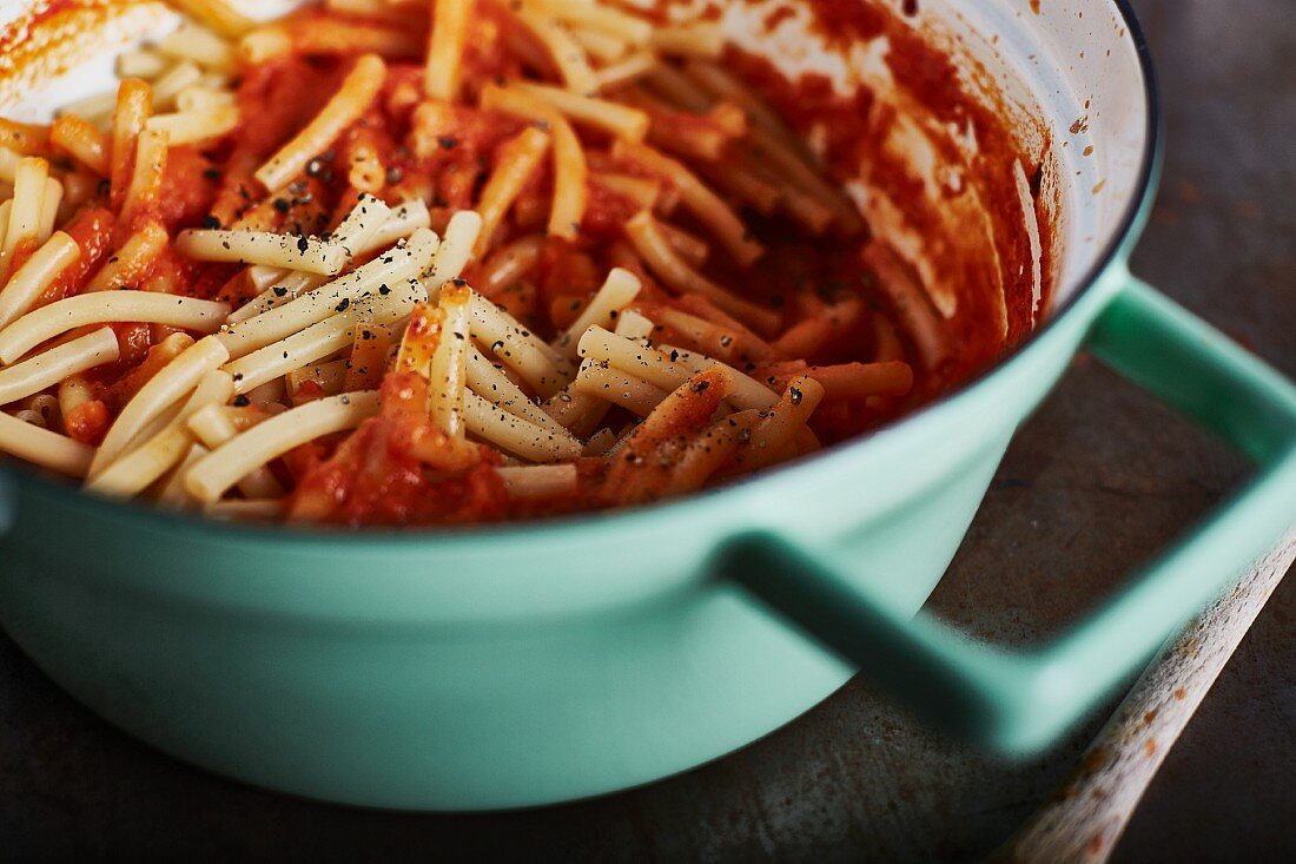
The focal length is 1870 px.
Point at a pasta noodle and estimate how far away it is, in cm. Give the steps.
Pixel: (272, 440)
Endpoints: (184, 481), (376, 394)
Span in pixels = √((376 − 184)² + (481 − 394)²) = 211 px
Actual span ≈ 4.2 cm
Depth = focal length × actual span ÷ span in pixels = 1870 × 4.2 ÷ 211 = 37.2 cm
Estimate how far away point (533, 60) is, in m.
0.529
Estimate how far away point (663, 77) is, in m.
0.535
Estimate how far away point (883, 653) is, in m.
0.309
